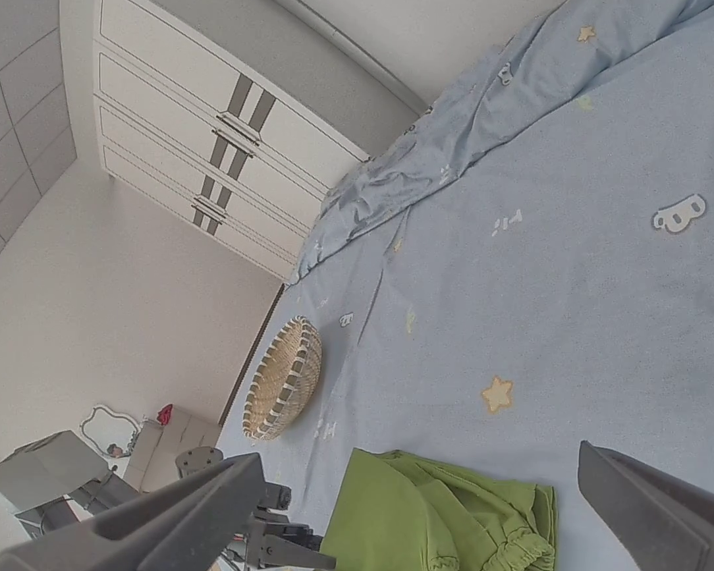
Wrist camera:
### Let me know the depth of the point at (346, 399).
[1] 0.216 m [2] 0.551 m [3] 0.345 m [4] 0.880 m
[2]

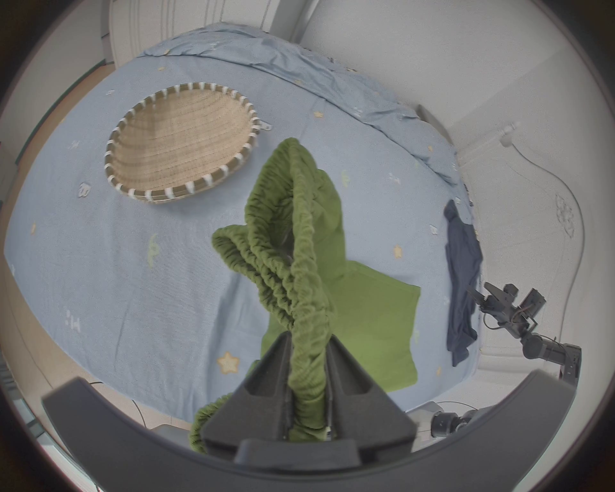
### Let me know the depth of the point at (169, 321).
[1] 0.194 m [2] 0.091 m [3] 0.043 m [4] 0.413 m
[1]

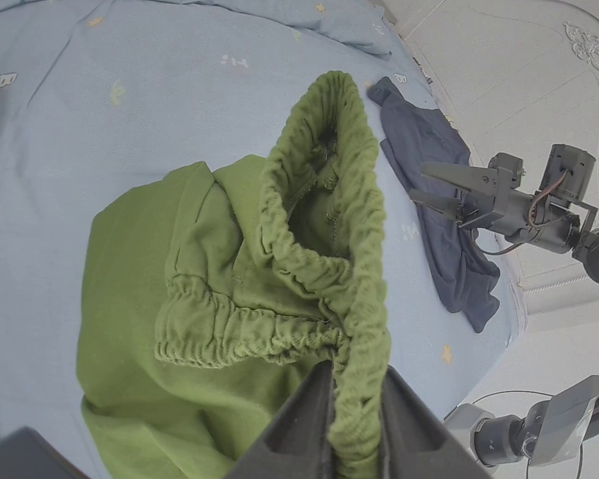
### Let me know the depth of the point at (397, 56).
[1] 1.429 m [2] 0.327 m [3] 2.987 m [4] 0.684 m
[4]

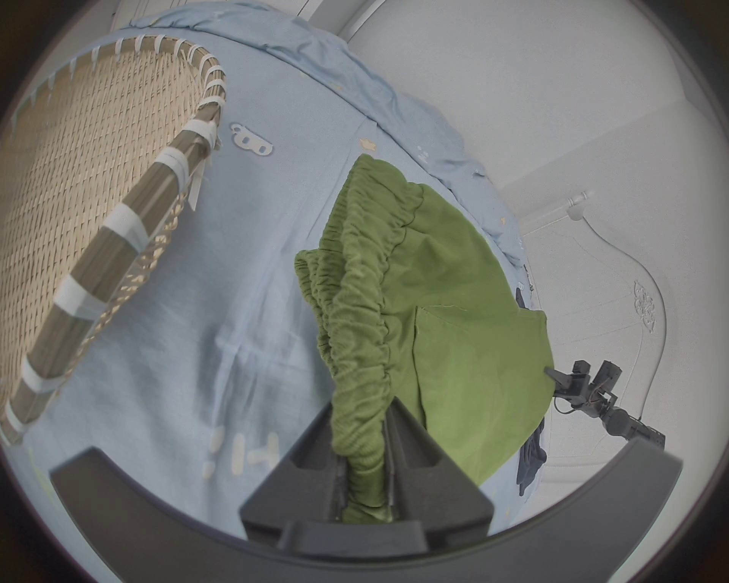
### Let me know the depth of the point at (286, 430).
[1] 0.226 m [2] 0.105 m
[2]

